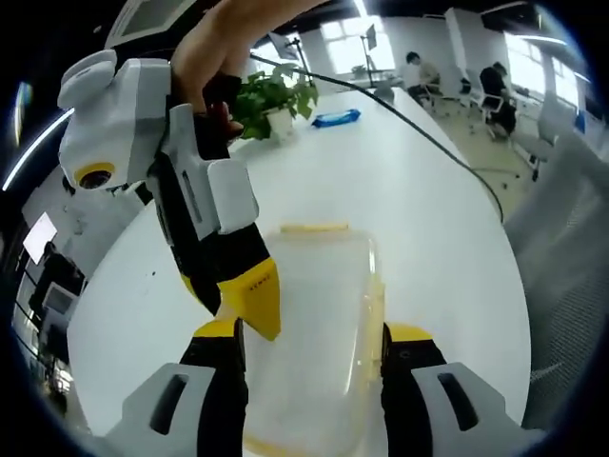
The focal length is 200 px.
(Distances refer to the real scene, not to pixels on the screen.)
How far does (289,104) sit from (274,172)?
0.299 meters

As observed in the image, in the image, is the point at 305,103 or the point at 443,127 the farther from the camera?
the point at 443,127

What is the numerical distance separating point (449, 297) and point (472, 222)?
0.123 m

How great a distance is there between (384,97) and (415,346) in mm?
1049

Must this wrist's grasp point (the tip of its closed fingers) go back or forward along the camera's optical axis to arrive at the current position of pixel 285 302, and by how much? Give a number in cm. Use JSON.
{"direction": "forward", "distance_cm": 8.6}

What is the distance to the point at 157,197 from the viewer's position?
10.8cm

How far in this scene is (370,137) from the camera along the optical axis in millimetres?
488

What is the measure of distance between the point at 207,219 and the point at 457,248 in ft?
0.807

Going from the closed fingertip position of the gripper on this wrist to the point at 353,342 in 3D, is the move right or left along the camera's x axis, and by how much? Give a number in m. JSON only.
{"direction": "right", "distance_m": 0.041}

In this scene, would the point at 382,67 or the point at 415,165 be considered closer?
the point at 415,165

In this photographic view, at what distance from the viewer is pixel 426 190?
278 mm

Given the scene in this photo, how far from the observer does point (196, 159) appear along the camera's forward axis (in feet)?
0.242

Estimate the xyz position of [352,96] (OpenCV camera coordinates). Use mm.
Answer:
(290, -913, 1164)

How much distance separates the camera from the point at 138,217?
2.161 ft

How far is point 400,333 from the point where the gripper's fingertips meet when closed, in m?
0.063

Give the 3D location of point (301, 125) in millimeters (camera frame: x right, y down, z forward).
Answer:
(-41, -446, 794)

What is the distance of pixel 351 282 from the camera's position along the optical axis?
20.7 cm

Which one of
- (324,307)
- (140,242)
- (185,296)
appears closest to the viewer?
(324,307)

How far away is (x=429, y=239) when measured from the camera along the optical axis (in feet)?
0.703

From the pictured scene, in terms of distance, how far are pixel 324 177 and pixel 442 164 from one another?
0.792 feet

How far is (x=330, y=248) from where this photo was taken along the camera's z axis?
0.250 meters

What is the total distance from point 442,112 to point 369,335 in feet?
13.688

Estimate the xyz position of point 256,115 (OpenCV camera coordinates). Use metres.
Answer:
(-0.170, -0.353, 0.547)

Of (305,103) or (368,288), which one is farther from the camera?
(305,103)

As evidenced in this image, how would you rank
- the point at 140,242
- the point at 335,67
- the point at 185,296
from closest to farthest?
the point at 185,296
the point at 140,242
the point at 335,67

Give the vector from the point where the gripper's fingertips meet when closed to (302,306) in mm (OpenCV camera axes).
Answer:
(-6, 31, 78)

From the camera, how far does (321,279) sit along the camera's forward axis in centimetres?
22.1
